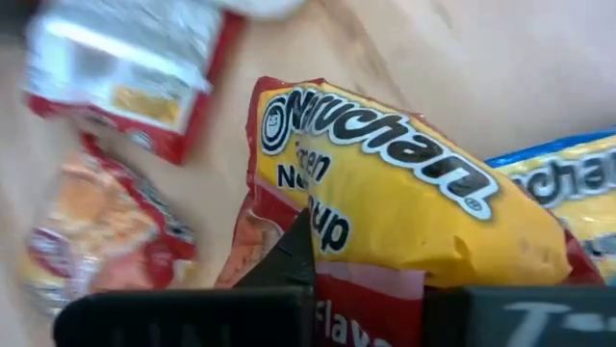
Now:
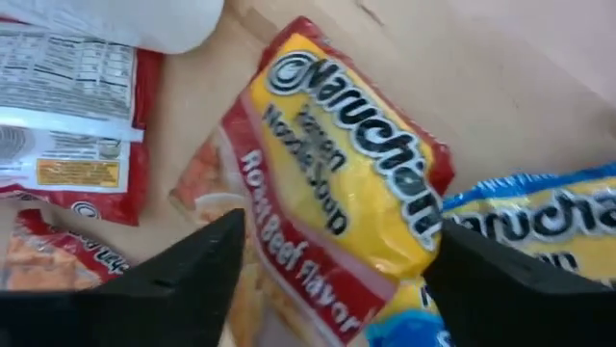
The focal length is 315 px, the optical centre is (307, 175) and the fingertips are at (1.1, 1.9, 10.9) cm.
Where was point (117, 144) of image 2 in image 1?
[184, 86]
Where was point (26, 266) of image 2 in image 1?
[77, 178]
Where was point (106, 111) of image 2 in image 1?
[183, 54]
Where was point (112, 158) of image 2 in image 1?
[176, 98]
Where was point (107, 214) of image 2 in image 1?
[158, 149]
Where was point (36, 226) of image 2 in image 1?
[93, 148]
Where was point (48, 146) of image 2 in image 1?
[127, 75]
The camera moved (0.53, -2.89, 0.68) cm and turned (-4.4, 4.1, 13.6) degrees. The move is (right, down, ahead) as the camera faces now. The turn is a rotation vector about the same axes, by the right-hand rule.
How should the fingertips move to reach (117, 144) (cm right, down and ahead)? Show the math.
Same point in image 1: (184, 86)
Lens distortion: small
Without the rotation = (184, 86) rotated by (4.4, -4.1, -13.6) degrees = (133, 92)
Parallax in y = 92 − 144 = -52 px
Pixels from centre = 92 − 175 = -83 px
Depth = (focal length × move down − pixels from centre × move ahead) / parallax = (315 × (-2.89) − (-83) × 0.68) / (-52) = (-910.35 − (-56.44)) / (-52) = -853.91 / (-52) = 16.4 cm
Right of the camera = (x − centre x) × depth / focal length = (117 − 307) × 16.4 / 315 = -9.9 cm
Down from the camera = (y − centre y) × depth / focal length = (144 − 175) × 16.4 / 315 = -1.6 cm
From the fingertips = (right, down, depth) − fingertips = (-9.9, -1.6, 16.4) − (1.1, 1.9, 10.9) = (-11.0, -3.5, 5.5) cm
Would closing now pinch that exact spot? no
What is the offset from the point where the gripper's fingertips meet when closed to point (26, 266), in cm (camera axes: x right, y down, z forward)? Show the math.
Same point in image 1: (77, 178)
Lens distortion: small
Without the rotation = (77, 178) rotated by (4.4, -4.1, -13.6) degrees = (47, 213)
Parallax in y = 213 − 266 = -53 px
Pixels from centre = 213 − 175 = 38 px
Depth = (focal length × move down − pixels from centre × move ahead) / parallax = (315 × (-2.89) − 38 × 0.68) / (-53) = (-910.35 − 25.84) / (-53) = -936.19 / (-53) = 17.7 cm
Right of the camera ≈ -16.0 cm
Down from the camera ≈ 5.2 cm
From the fingertips = (right, down, depth) − fingertips = (-16.0, 5.2, 17.7) − (1.1, 1.9, 10.9) = (-17.1, 3.3, 6.8) cm
Would closing now pinch that exact spot? no
